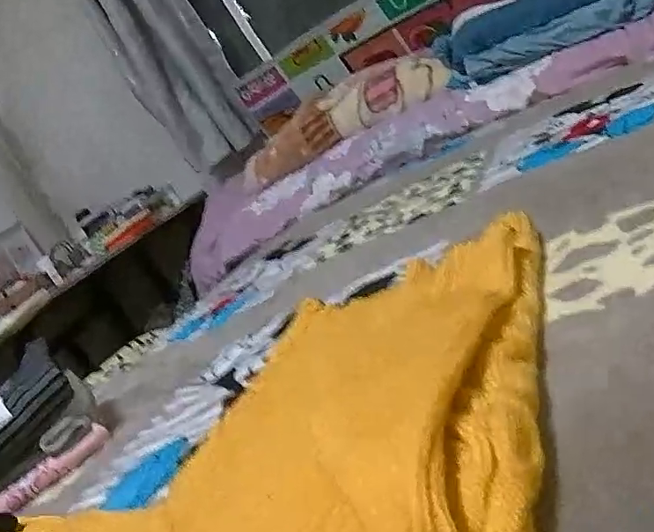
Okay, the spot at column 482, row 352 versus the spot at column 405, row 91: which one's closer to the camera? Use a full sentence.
The nearer to the camera, of the spot at column 482, row 352 and the spot at column 405, row 91, is the spot at column 482, row 352.
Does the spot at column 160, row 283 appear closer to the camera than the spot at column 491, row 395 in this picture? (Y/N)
N
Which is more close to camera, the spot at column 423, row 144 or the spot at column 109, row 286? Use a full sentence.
When the spot at column 423, row 144 and the spot at column 109, row 286 are compared by distance to the camera, the closer is the spot at column 423, row 144.
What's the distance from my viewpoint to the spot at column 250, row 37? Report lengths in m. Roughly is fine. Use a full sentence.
The distance from the camera to the spot at column 250, row 37 is 2.0 m.
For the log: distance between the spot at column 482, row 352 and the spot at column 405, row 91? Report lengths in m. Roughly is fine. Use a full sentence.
The actual distance between the spot at column 482, row 352 and the spot at column 405, row 91 is close to 1.3 m.
